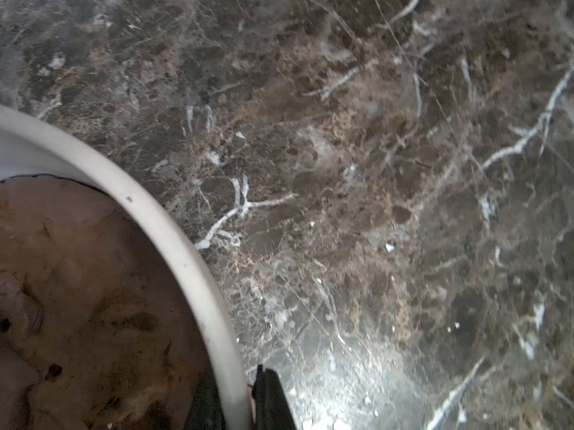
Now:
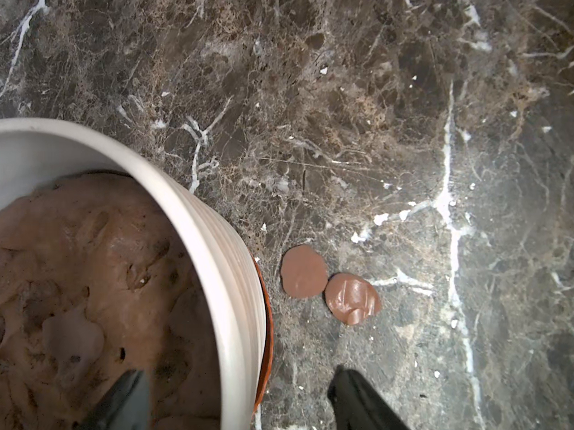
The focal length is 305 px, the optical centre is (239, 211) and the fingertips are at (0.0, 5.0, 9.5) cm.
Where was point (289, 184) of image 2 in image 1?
[286, 322]
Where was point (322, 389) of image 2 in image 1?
out of view
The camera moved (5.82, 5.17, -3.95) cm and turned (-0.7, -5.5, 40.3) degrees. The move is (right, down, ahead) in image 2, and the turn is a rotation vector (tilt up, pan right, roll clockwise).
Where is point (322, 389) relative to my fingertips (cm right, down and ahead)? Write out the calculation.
Same point in image 1: out of view, so can't triangulate
Depth: about 25.2 cm
Right of the camera: about 6.9 cm
Down from the camera: about 13.8 cm
Offset = (right, down, depth) - fingertips = (6.9, 13.8, 25.2) - (0.0, 5.0, 9.5) = (6.9, 8.8, 15.7) cm
If I closed now, would that point be between the fingertips? no
